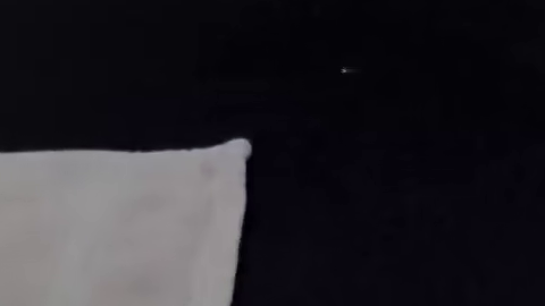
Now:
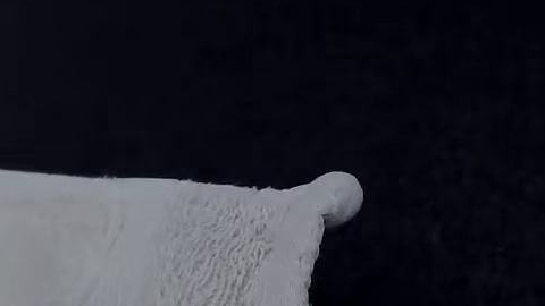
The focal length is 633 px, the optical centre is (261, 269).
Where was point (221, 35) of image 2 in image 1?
[76, 103]
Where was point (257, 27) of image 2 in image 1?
[99, 96]
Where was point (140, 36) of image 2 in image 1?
[19, 108]
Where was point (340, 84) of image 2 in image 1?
[155, 126]
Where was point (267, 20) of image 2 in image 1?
[106, 91]
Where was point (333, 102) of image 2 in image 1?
[151, 137]
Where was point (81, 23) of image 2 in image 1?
out of view
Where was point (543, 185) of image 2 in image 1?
[288, 167]
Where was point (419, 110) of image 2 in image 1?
[206, 135]
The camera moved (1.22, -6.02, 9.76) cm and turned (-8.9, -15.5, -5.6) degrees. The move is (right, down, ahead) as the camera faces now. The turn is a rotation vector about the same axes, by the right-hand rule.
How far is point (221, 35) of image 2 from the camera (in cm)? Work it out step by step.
Match in image 1: (76, 103)
Lens distortion: too large to triangulate
Depth by eye ~ 22.6 cm
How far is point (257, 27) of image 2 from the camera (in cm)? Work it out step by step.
Match in image 1: (99, 96)
Lens distortion: too large to triangulate
Depth by eye ~ 22.1 cm
